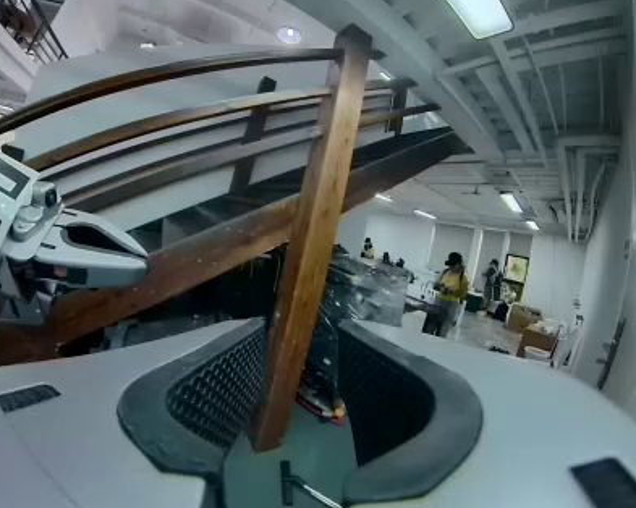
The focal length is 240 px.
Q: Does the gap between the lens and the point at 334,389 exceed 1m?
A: yep
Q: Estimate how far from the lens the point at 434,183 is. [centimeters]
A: 386.3
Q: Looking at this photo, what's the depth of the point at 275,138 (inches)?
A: 36.1
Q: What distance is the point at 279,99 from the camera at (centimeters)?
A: 86.9
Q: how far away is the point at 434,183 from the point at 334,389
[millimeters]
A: 3573
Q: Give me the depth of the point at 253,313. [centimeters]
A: 161.7
